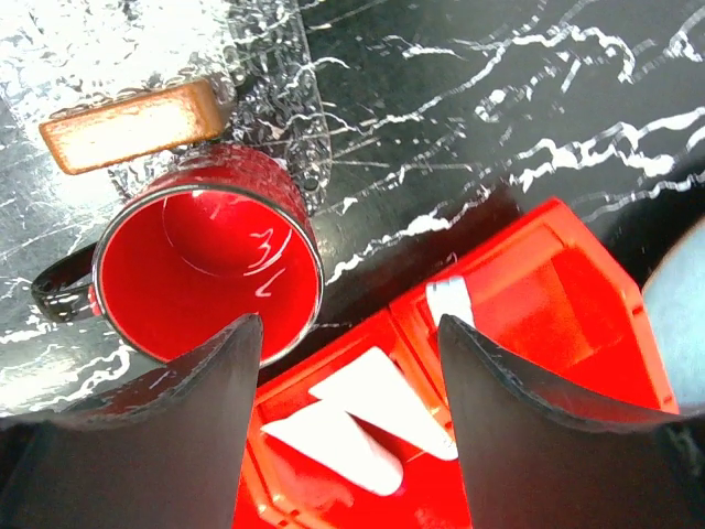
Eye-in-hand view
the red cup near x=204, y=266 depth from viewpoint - 9.5 inches
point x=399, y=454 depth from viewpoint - 14.7 inches
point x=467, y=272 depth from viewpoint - 10.2 inches
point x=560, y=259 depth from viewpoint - 11.2 inches
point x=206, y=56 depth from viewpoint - 8.3 inches
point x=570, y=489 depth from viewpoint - 2.5 inches
